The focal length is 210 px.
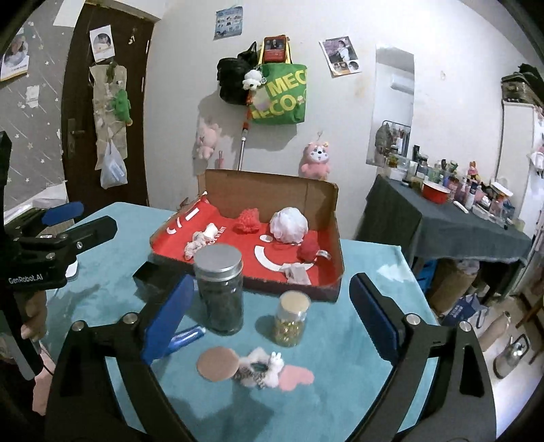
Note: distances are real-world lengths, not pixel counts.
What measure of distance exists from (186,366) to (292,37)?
1.578 metres

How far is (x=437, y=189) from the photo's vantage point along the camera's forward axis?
812 millimetres

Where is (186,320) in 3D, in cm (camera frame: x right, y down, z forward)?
(-12.8, 15.8, 27.4)

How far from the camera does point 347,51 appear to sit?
95.8 cm

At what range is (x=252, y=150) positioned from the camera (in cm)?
136.2

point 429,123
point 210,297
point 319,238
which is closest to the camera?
point 210,297

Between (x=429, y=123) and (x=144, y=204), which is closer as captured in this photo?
(x=429, y=123)

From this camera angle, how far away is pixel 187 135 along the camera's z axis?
1400 millimetres

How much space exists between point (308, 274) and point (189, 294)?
1.050 ft

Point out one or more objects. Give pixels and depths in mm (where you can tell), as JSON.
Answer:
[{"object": "furry scrunchie", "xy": [259, 369], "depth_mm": 209}, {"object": "small white plush", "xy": [200, 240]}, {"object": "white puff", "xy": [289, 225], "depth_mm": 473}, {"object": "cluttered side table", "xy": [448, 218], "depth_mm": 655}, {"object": "metal lid", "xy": [218, 260], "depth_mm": 225}, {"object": "red floor", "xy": [326, 252], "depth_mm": 408}]

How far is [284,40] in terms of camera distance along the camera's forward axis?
0.930 meters

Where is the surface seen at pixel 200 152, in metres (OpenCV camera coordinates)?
(-0.471, -0.437, 1.325)

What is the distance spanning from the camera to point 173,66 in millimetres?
1178

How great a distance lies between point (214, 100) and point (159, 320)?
150.1 centimetres

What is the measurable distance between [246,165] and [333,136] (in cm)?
61.2

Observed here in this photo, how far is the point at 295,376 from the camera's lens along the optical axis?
0.684 feet

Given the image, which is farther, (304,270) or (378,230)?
(378,230)

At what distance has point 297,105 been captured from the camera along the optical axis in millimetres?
1024
